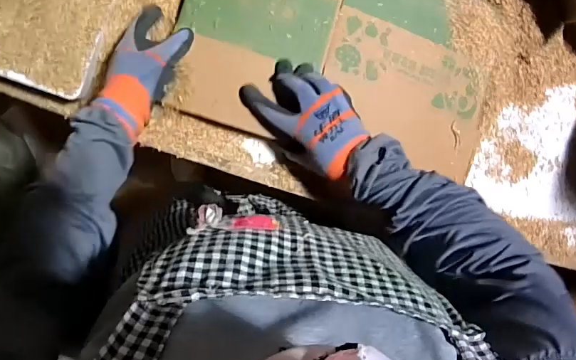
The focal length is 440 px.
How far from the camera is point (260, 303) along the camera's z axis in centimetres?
23.9

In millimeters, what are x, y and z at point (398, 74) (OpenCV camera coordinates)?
(145, -129, 536)

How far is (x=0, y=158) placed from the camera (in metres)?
0.982

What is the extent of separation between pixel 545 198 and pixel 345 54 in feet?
1.491

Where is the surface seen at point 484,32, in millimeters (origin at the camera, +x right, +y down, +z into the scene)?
(286, -189, 548)

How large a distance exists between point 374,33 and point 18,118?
1.012 meters

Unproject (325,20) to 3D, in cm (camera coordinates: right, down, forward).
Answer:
(4.9, -18.9, 50.1)

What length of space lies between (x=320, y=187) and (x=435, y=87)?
0.201m

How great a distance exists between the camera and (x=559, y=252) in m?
0.677

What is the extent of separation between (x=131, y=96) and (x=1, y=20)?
0.682 ft

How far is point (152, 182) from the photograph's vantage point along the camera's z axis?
1155 millimetres

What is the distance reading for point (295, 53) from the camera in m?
0.500

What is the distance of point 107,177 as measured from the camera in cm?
35.5

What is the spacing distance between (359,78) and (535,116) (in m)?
0.342

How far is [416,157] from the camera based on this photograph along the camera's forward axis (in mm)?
559

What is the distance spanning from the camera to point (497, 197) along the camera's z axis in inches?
25.06

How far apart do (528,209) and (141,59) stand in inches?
25.15

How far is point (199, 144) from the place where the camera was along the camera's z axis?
521 millimetres
